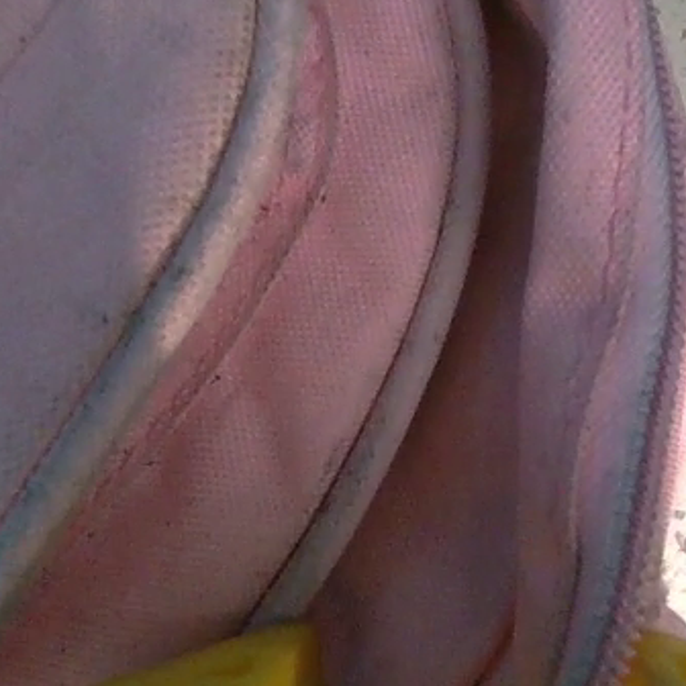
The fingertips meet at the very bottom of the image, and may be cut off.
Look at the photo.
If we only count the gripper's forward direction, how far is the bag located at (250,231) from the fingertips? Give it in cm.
1.0 cm.
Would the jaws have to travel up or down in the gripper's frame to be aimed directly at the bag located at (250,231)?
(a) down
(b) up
(b) up
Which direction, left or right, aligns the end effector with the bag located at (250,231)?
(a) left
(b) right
(a) left
